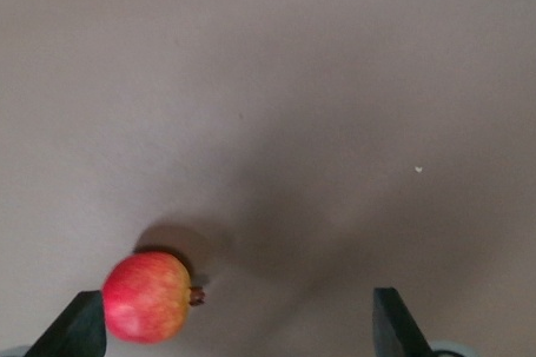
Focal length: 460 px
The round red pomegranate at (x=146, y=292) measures 3.0 inches across.
